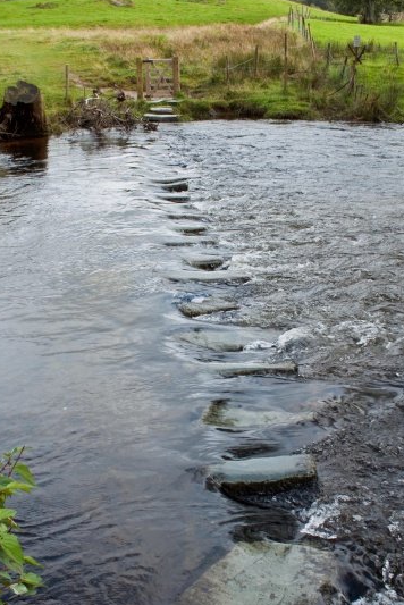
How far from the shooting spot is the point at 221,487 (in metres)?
4.76

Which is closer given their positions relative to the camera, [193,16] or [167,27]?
[167,27]

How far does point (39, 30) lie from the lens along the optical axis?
48917 millimetres

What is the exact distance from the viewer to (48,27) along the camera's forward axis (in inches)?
2005

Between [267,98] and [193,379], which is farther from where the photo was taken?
[267,98]

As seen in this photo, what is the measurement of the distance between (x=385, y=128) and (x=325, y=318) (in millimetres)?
19109

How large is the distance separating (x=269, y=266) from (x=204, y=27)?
40029 mm

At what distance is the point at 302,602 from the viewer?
12.0ft

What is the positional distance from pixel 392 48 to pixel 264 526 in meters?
40.3

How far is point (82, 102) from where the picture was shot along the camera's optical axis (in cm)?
2512

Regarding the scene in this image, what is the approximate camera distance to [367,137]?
22.7m

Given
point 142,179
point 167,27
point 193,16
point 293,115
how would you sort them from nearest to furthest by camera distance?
point 142,179 → point 293,115 → point 167,27 → point 193,16

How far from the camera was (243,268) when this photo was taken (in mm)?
9807

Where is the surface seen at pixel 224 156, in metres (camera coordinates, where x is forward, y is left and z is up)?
(19.71, -0.62, 4.06)

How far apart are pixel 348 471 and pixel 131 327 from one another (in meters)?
3.46

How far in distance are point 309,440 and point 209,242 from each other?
20.6 feet

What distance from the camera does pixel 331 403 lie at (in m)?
5.88

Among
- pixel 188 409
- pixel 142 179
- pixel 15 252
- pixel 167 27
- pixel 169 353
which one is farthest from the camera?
pixel 167 27

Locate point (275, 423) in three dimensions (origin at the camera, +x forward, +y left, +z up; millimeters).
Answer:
(5591, -580, -961)

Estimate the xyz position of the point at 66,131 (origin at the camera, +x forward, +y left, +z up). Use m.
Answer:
(24.48, 4.64, 5.87)

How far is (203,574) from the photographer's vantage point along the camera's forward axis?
3913mm

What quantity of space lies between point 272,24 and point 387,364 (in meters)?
49.1

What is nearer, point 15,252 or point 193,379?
point 193,379
